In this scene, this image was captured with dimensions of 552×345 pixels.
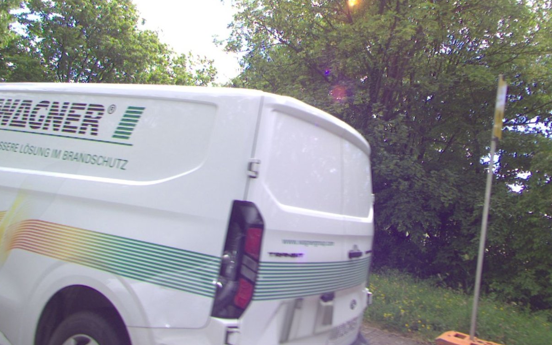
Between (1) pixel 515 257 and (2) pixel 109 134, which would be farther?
(1) pixel 515 257

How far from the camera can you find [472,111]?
1231 centimetres

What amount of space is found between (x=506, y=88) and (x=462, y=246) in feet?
18.3

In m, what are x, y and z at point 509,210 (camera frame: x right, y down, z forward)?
(4.71, 0.74, 8.77)

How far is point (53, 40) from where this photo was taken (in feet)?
94.2

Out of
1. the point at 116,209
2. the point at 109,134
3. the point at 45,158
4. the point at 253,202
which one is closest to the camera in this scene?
the point at 253,202

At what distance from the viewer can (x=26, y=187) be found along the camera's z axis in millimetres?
2792

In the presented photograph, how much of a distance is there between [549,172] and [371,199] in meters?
6.58

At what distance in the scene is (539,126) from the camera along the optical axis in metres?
13.6

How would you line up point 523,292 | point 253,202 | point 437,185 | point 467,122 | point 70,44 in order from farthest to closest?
point 70,44, point 467,122, point 437,185, point 523,292, point 253,202

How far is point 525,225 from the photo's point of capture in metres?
8.45

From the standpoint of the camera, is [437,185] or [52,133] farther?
[437,185]

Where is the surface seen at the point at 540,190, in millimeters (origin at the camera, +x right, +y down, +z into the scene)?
(5349, 347, 8771)

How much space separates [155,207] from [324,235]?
0.90 metres

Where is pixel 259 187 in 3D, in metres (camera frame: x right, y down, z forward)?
(-0.08, 0.07, 2.15)

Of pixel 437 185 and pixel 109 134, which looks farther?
pixel 437 185

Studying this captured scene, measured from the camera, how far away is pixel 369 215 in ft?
10.7

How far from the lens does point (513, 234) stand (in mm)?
8862

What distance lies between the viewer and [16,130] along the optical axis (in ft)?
10.2

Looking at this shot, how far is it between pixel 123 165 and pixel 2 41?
7.18m

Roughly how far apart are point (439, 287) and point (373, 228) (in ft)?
24.7

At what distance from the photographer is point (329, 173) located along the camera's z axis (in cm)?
262

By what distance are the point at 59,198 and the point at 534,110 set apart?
1329cm
